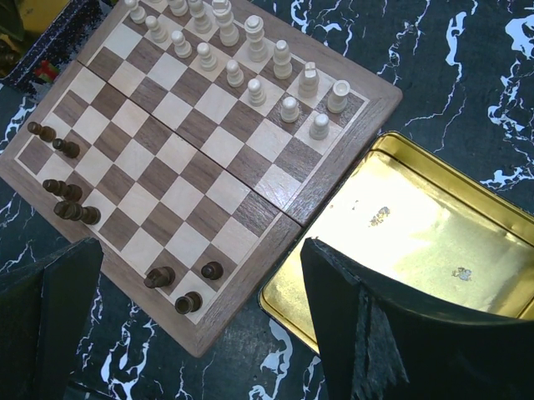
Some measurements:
The side-to-side move that centers the gripper on the dark pawn at 161,275 is 3.7 cm left.
Seen from the wrist camera, the gold tray at 412,218 is offset from the fingertips by 17.4 cm right.
Along the tool axis, the dark pawn at 161,275 sits beyond the tool tip by 6.2 cm.
